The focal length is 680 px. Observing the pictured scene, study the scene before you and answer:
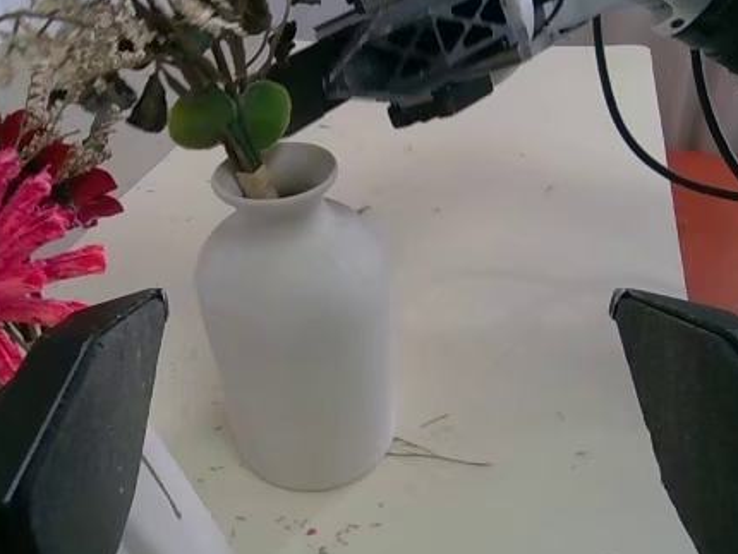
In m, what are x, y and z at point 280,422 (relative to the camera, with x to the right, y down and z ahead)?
(-0.036, 0.058, 0.270)

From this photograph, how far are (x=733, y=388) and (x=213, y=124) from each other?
18.9cm

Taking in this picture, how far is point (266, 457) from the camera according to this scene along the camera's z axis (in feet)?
0.940

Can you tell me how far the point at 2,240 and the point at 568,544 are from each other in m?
0.237

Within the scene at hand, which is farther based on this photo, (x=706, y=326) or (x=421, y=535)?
(x=421, y=535)

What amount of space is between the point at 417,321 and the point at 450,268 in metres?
0.054

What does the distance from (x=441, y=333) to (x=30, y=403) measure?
0.315m

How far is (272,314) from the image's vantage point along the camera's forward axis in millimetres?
240

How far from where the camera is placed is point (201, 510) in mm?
192

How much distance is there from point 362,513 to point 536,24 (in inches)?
8.69

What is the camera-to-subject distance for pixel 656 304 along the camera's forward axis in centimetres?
9.7

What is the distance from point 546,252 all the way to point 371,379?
19.5 cm

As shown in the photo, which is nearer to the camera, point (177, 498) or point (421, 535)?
point (177, 498)

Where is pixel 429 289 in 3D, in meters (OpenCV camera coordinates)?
(0.035, 0.007, 0.402)

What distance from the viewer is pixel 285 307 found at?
23.9 cm

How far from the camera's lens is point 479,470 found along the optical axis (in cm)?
30.1

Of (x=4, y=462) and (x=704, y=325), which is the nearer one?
(x=4, y=462)

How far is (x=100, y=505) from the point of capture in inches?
2.90

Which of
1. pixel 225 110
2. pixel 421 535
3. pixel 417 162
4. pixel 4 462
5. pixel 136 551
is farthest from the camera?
pixel 417 162

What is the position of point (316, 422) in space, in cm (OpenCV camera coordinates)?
(-2.1, 5.8, 27.0)

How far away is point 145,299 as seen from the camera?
3.78 inches

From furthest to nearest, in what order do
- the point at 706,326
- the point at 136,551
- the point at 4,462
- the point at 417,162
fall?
the point at 417,162 > the point at 136,551 > the point at 706,326 > the point at 4,462

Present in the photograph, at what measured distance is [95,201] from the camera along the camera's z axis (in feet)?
0.488
